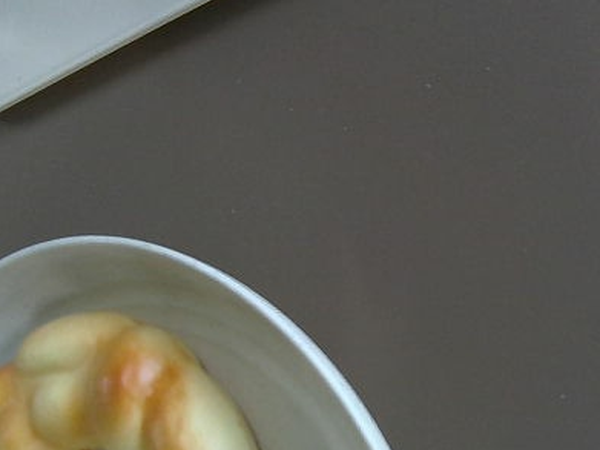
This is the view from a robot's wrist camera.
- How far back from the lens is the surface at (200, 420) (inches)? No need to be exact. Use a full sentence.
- The camera is separated from the surface at (200, 420) by 7 in.
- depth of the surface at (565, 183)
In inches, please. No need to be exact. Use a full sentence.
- Seen from the camera, the surface at (565, 183) lies at a depth of 12 in.
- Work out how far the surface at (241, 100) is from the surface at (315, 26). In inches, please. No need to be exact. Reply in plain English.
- Straight-line distance, the surface at (241, 100) to the surface at (315, 26): 2 in.
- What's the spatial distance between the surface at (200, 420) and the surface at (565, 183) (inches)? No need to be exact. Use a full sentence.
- The distance from the surface at (200, 420) to the surface at (565, 183) is 8 in.
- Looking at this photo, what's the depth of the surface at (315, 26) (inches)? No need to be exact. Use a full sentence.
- The image puts the surface at (315, 26) at a depth of 13 in.
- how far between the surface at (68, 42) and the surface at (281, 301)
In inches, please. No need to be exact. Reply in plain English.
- Straight-line distance, the surface at (68, 42) to the surface at (281, 301): 7 in.
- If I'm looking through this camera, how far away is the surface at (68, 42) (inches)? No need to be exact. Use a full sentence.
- Seen from the camera, the surface at (68, 42) lies at a depth of 15 in.
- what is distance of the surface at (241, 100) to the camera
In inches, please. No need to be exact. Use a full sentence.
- Looking through the camera, the surface at (241, 100) is about 14 in away.
